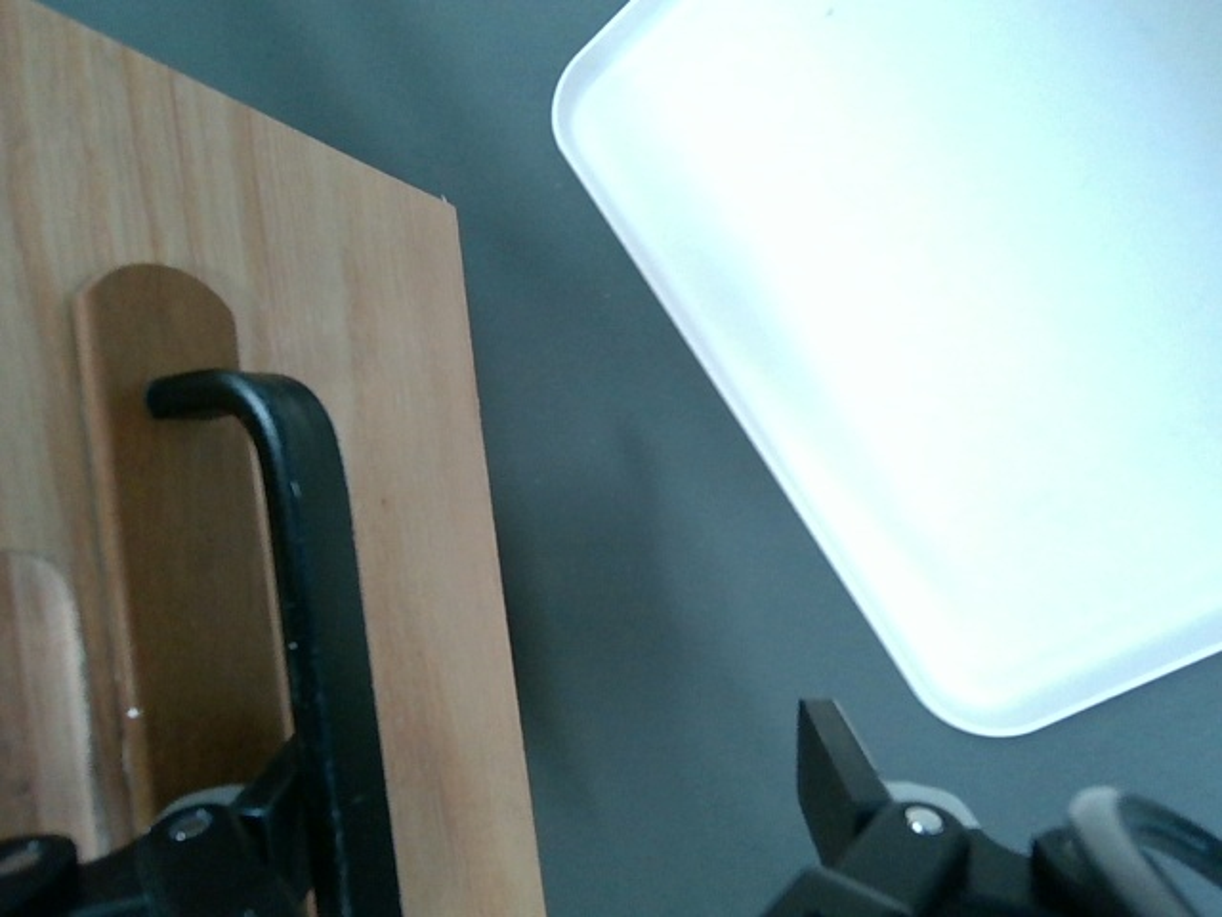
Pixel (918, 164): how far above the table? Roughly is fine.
0 mm

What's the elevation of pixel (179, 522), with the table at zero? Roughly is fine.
261 mm

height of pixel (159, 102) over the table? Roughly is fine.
246 mm

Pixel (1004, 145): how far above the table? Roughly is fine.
0 mm

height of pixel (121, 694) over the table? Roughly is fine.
275 mm

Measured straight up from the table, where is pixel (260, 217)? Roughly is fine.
226 mm

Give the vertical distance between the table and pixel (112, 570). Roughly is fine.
273 mm

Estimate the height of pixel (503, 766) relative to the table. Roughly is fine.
181 mm

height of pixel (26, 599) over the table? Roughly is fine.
282 mm

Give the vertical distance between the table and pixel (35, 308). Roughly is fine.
275 mm

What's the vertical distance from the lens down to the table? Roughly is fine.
354 mm

